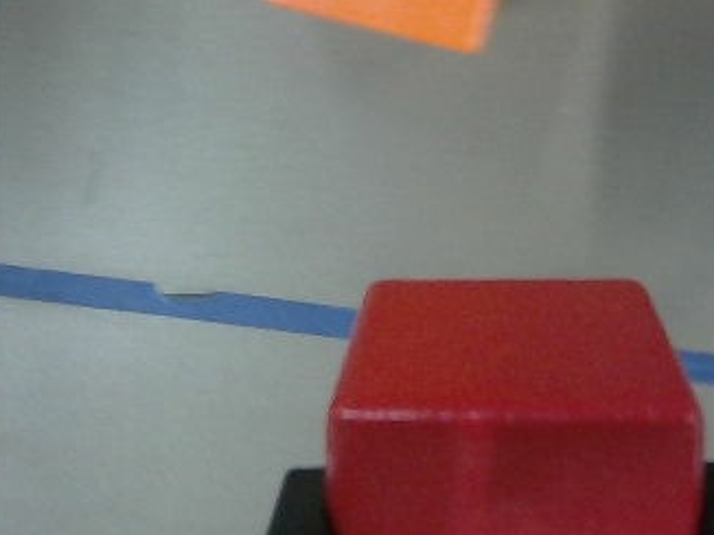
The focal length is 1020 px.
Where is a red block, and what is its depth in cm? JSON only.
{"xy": [511, 481], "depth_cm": 13.1}
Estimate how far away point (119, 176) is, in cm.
28.2
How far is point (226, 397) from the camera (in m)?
0.302
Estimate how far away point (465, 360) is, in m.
0.144
